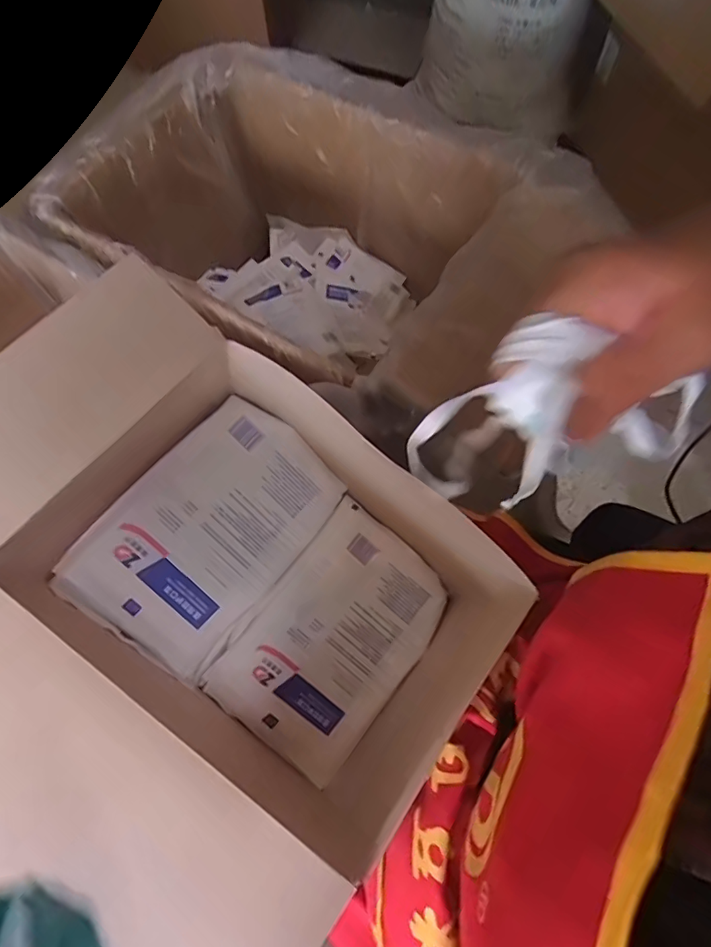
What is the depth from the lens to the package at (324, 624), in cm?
41.5
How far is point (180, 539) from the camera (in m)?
0.386
